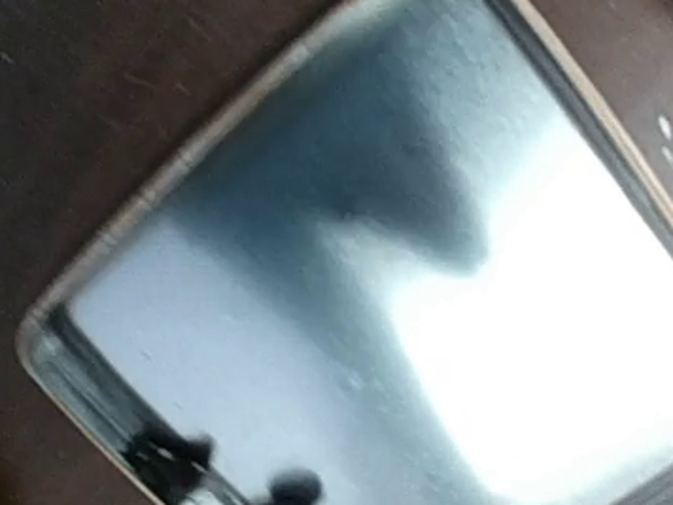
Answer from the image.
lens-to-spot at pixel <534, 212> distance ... 156 millimeters
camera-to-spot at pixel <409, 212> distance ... 161 millimeters
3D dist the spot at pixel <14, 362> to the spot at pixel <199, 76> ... 114 millimeters
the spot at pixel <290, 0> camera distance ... 153 millimeters
